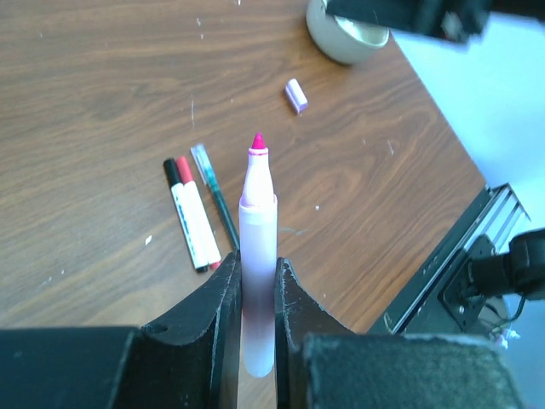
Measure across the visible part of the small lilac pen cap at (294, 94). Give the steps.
Actual span ≈ 4.5 cm
Opposite edges: (288, 81), (302, 110)
Apparent span = sqrt((302 - 288)^2 + (110 - 81)^2) = 32 px
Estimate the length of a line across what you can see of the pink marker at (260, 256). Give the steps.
Actual span ≈ 1.4 cm
Opposite edges: (240, 256), (277, 256)
Apparent span = 277 - 240 = 37 px
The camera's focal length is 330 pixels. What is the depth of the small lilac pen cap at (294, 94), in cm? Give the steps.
Depth = focal length * actual span / apparent span = 330 * 4.5 / 32 = 46.4 cm
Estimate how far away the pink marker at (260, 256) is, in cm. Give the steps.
Depth = focal length * actual span / apparent span = 330 * 1.4 / 37 = 12.5 cm
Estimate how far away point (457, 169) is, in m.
0.65
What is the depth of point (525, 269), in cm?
44.1
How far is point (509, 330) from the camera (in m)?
0.55
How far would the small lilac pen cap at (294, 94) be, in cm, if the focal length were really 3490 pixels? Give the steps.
Depth = focal length * actual span / apparent span = 3490 * 4.5 / 32 = 490.8 cm
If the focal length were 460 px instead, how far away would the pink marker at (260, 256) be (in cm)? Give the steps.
Depth = focal length * actual span / apparent span = 460 * 1.4 / 37 = 17.4 cm
